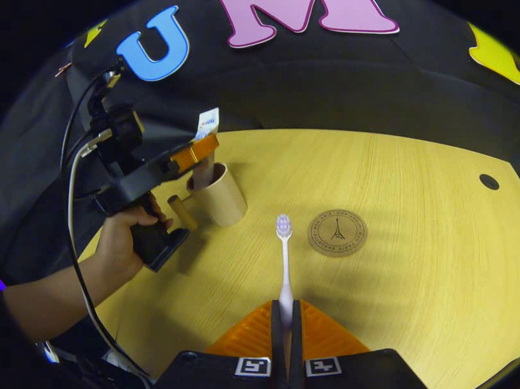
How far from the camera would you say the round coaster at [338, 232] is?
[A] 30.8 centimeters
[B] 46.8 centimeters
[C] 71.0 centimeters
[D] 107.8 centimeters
[A]
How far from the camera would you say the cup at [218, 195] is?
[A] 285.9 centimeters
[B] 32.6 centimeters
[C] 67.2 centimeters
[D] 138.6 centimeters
[B]
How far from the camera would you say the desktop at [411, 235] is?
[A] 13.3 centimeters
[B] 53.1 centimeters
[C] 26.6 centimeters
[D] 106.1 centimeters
[C]
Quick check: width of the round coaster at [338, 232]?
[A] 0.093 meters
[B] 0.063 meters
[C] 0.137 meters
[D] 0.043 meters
[A]
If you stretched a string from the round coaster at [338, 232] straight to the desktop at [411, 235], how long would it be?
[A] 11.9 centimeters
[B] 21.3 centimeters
[A]
